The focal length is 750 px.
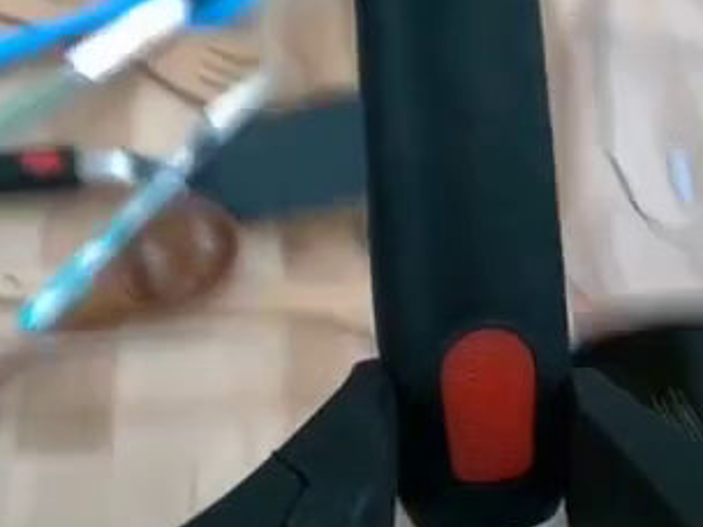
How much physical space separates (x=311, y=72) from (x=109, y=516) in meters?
0.298

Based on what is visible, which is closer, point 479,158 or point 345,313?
point 479,158

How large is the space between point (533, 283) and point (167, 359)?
0.345 meters

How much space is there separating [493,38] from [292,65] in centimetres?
42.7

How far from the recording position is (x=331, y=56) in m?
0.516

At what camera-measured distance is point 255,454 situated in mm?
396

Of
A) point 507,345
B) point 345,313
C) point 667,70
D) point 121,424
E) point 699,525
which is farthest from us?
point 667,70

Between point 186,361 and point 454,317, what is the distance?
13.34 inches

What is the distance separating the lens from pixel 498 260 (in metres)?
0.093

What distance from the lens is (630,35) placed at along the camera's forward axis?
563 mm

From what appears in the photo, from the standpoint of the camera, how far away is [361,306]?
17.25 inches

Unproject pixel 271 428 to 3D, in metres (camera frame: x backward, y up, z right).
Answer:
(-0.403, -0.088, -0.041)

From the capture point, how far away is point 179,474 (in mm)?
387

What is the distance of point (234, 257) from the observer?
0.415 meters

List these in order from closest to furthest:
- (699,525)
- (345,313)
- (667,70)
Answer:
(699,525) → (345,313) → (667,70)

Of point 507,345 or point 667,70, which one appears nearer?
point 507,345

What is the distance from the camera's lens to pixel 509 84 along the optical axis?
3.81 inches

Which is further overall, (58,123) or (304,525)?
(58,123)

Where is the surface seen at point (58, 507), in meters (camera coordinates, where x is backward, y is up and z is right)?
(-0.374, -0.118, -0.141)

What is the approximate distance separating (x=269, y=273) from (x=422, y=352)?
0.351 metres

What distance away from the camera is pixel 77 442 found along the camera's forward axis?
38.8 cm

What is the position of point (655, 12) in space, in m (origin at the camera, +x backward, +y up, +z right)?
(-0.578, 0.199, 0.241)

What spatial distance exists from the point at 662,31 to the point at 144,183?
15.99 inches
